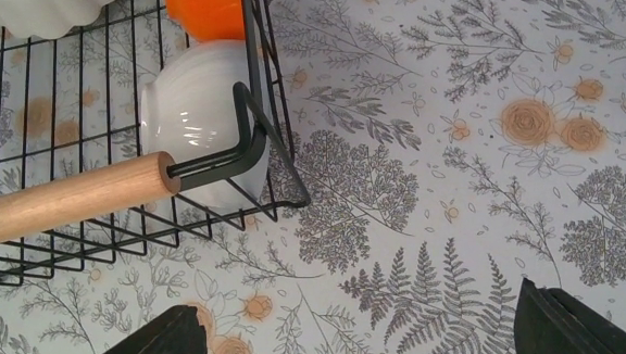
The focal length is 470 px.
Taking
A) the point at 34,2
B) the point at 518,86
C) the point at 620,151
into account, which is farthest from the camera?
the point at 34,2

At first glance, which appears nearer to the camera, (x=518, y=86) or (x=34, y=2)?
(x=518, y=86)

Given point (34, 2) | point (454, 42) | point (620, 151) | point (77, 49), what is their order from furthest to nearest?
point (77, 49) → point (34, 2) → point (454, 42) → point (620, 151)

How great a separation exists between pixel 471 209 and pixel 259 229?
165mm

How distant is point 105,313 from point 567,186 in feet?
1.22

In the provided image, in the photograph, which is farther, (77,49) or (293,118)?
(77,49)

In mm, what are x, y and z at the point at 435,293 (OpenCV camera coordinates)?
(88, 84, 331)

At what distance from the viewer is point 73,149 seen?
439 millimetres

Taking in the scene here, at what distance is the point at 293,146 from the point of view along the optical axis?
39.0cm

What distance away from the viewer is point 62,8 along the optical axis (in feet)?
1.44

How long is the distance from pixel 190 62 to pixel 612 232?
30.8cm

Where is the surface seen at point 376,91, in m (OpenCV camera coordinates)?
(0.054, -0.072, 0.388)

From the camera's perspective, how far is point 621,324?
0.30 m

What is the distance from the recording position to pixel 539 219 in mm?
329

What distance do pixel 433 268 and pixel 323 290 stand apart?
0.08m

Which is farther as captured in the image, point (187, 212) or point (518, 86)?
point (187, 212)

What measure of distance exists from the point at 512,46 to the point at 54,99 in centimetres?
42.2

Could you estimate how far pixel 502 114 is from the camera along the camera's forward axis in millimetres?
358

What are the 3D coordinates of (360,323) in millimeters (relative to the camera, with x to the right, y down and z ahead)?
(35, 105, 338)

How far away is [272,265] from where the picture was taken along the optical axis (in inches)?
14.37

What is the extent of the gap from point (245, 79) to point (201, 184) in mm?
103

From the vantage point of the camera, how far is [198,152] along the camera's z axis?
0.28 m

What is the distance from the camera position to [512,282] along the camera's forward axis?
0.32 meters
